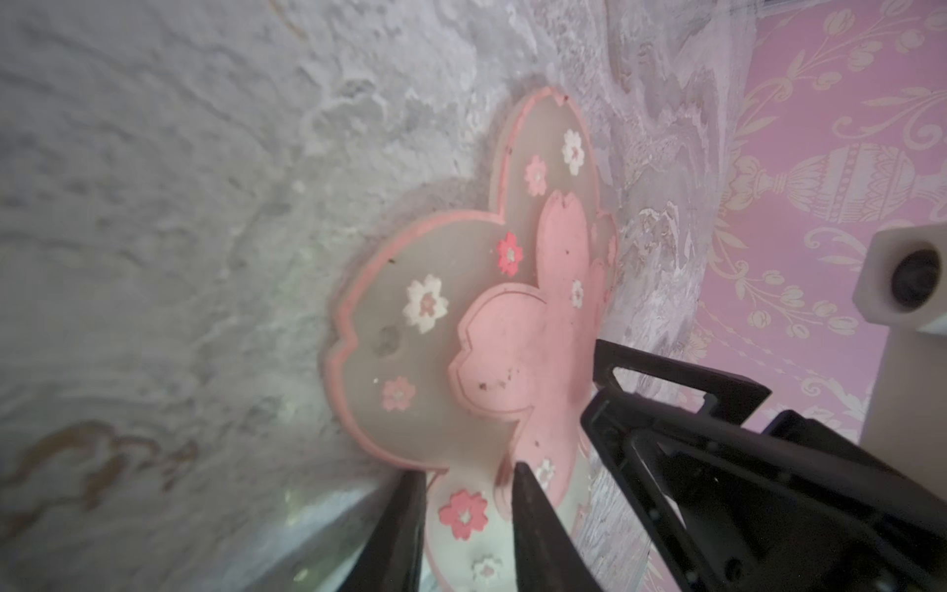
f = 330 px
TCP delta to the pink flower-shaped coaster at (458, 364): Left: 0.2 centimetres / up: 2.6 centimetres / forward: 1.7 centimetres.
